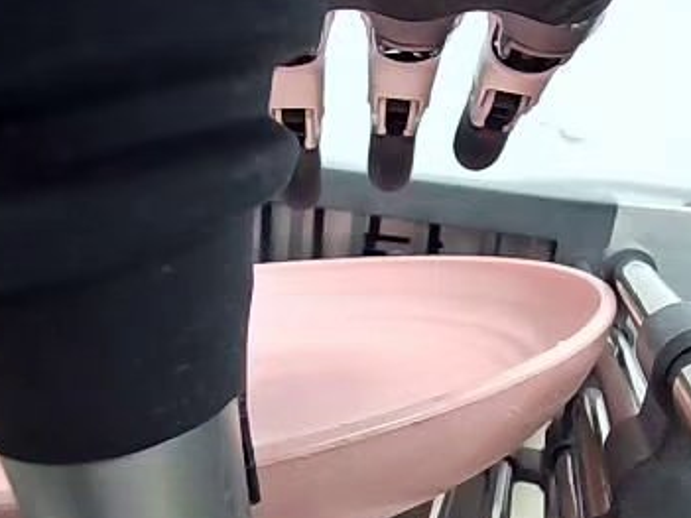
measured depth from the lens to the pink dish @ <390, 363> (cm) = 21.1
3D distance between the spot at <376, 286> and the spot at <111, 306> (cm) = 20.3
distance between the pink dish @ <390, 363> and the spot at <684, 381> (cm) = 12.6
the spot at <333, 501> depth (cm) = 8.5
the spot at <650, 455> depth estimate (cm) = 10.3
